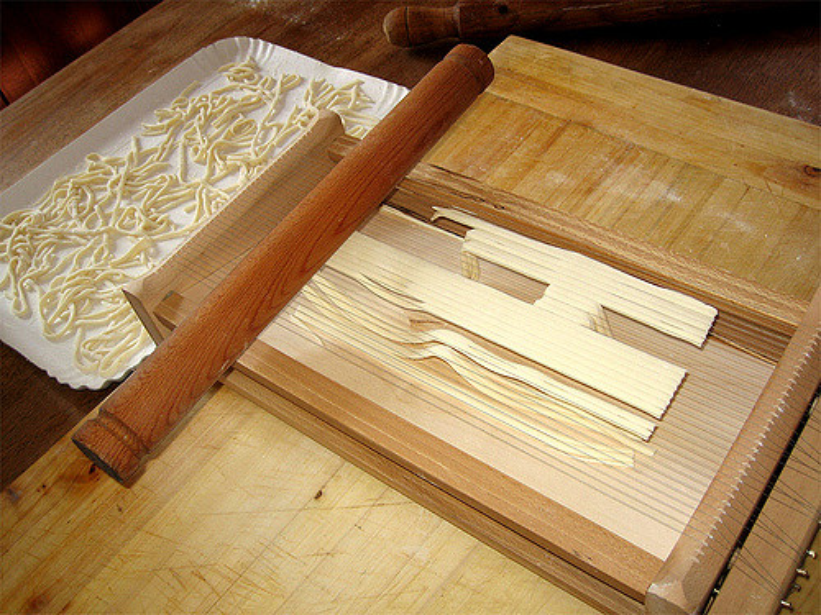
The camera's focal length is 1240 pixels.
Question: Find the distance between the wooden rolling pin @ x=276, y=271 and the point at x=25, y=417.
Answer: 256 millimetres

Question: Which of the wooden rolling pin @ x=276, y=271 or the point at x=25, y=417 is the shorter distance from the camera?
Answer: The wooden rolling pin @ x=276, y=271

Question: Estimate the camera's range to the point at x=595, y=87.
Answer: 947 millimetres

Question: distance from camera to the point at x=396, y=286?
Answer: 746 millimetres

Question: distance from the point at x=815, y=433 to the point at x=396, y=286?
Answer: 255 millimetres

